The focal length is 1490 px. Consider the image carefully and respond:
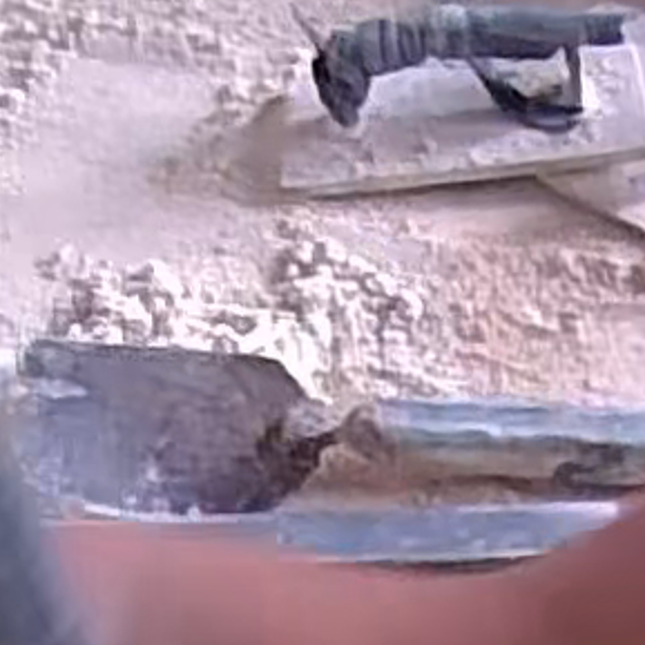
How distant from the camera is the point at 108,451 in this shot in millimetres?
613

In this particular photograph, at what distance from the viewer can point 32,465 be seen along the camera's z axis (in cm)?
61.1

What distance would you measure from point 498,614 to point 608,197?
49.5cm

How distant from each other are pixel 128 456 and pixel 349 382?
0.10 metres

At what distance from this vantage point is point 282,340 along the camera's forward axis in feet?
2.11

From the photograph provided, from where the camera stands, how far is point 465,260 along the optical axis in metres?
0.68

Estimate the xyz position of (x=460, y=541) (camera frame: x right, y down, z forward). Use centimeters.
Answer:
(4.2, 6.5, 45.0)

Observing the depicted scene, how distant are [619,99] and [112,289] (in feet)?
0.86

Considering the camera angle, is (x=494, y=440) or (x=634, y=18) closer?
(x=494, y=440)

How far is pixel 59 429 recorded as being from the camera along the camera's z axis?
0.61 metres

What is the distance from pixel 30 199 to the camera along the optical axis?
0.74 metres

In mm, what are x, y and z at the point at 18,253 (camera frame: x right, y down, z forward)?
(-144, -33, 717)

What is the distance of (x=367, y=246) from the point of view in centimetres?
68.8

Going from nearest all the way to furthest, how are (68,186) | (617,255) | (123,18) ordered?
(617,255) → (68,186) → (123,18)

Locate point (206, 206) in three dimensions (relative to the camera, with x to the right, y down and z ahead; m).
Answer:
(-0.055, -0.056, 0.717)

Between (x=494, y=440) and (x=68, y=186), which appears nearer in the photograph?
(x=494, y=440)

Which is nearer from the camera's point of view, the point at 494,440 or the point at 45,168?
the point at 494,440

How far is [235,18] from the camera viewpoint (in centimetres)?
82.5

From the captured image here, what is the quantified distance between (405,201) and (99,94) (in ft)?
0.63

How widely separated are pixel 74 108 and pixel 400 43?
0.20 metres

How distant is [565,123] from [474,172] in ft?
0.16

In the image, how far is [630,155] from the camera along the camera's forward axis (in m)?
0.70

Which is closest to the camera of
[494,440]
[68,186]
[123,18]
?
[494,440]
